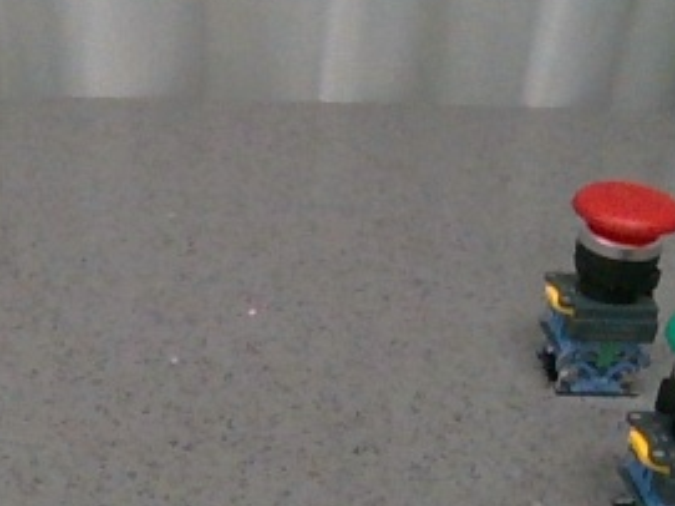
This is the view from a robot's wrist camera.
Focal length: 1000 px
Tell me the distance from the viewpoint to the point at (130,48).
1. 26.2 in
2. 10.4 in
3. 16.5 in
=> 1.
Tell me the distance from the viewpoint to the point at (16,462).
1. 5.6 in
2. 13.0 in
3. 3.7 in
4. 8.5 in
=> 2.
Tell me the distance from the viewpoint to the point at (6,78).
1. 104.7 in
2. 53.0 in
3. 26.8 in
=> 3.
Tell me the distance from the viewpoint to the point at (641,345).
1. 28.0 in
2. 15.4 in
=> 2.
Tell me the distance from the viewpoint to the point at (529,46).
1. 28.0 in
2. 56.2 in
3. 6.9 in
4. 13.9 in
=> 1.
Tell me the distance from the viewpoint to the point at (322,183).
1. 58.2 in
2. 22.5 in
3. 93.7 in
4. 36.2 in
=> 2.
